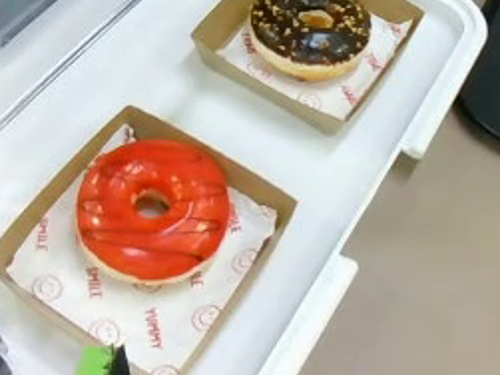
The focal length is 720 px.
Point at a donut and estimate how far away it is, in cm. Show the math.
Position in the image: (154, 202)
Endpoints: (76, 213), (230, 213)
Size in pixels = 230 - 76 = 154 px
True size ≈ 9.1 cm
Depth = focal length × true size / size in pixels = 720 × 9.1 / 154 = 42.5 cm
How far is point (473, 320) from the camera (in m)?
0.451
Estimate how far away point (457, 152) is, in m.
0.530
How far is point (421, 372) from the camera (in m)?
0.425
